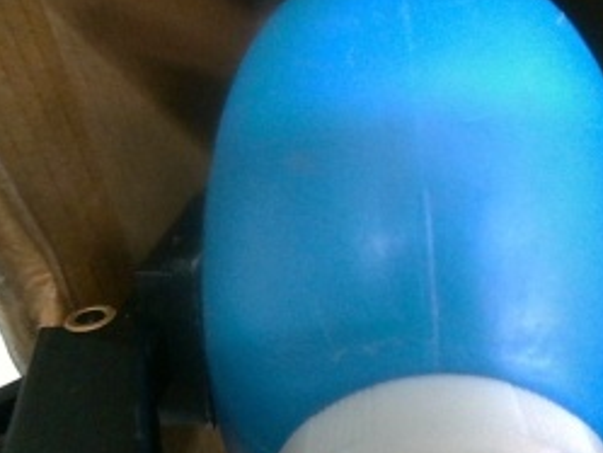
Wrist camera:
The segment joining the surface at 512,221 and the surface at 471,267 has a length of 0.3 inches.
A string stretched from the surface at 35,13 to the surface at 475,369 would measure 3.0 inches.
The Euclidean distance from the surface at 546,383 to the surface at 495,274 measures 0.6 inches.
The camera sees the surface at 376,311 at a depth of 2.5 inches.
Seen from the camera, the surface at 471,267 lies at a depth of 2.4 inches.
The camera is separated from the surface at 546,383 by 2.4 inches.
